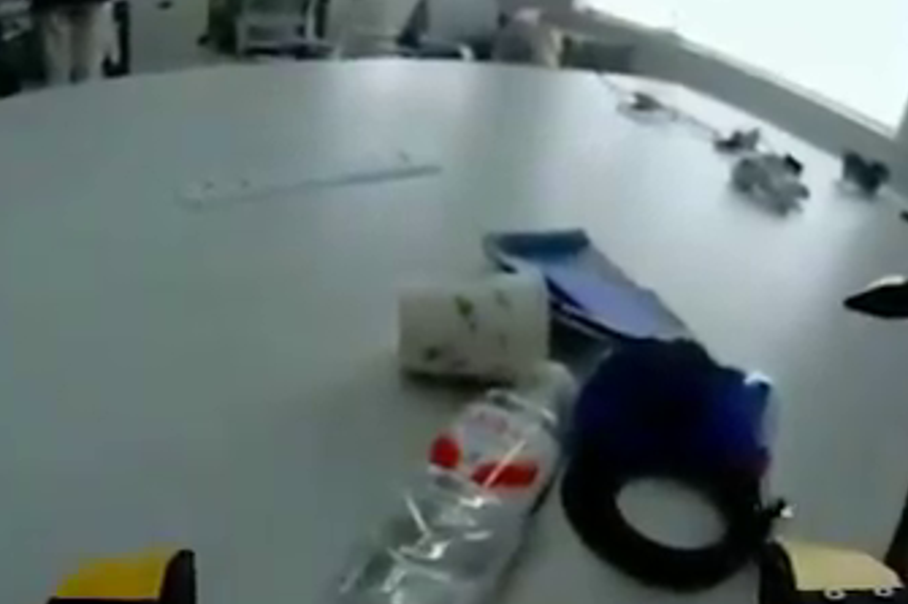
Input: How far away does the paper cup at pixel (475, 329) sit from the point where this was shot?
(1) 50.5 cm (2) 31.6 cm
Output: (2) 31.6 cm
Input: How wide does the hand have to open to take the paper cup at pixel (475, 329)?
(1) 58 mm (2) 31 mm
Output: (1) 58 mm
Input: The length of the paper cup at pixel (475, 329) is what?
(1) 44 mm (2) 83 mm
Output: (2) 83 mm
